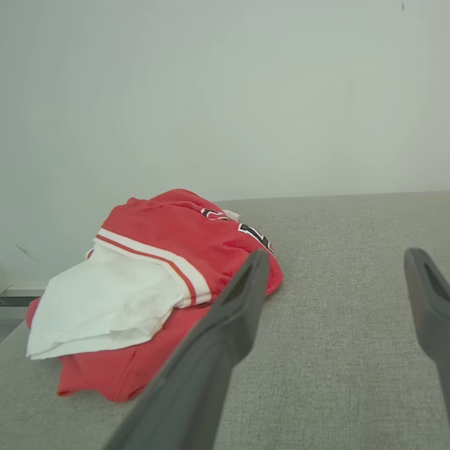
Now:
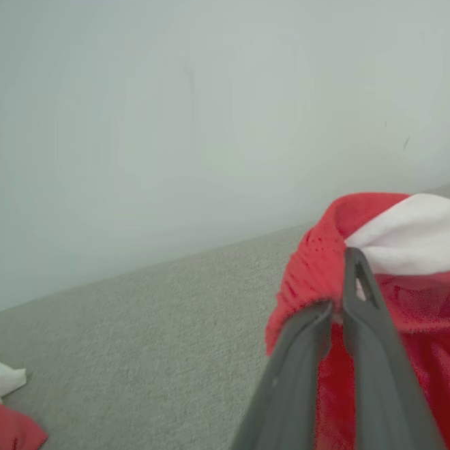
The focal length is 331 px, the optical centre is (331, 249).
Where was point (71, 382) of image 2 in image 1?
[259, 225]
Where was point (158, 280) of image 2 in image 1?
[306, 196]
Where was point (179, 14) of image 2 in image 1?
[354, 39]
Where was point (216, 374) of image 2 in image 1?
[338, 231]
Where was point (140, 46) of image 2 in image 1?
[326, 56]
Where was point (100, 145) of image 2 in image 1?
[285, 116]
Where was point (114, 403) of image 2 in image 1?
[283, 233]
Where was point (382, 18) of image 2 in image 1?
out of view
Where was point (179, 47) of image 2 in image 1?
[349, 59]
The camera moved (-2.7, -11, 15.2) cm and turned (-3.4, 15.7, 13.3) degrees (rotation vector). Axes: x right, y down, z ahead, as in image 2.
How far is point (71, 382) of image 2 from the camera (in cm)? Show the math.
Match in image 1: (259, 225)
Lens distortion: too large to triangulate
Depth by eye ≈ 21.5 cm
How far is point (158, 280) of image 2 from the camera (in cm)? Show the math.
Match in image 1: (306, 196)
Lens distortion: small
Corrected for the turn = (306, 196) rotated by (3.4, -15.7, -13.3) degrees = (195, 190)
Parallax in y = 190 - 280 = -90 px
Pixels from centre = 190 - 249 = -59 px
Depth = (focal length * move down - pixels from centre * move ahead) / parallax = (331 * (-11) - (-59) * 15.2) / (-90) = (-3641 - (-896.8)) / (-90) = -2744.2 / (-90) = 30.5 cm
